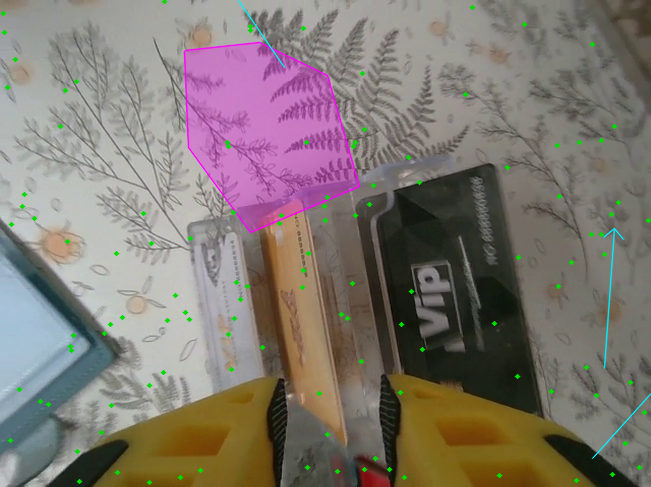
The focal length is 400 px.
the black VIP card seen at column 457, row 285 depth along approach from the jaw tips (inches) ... 1.6
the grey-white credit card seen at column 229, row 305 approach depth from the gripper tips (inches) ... 3.2
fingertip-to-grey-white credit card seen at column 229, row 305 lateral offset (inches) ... left by 1.8
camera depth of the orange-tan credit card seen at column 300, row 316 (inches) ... 6.2
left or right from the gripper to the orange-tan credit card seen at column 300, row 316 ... left
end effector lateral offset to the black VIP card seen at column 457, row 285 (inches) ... right by 1.6
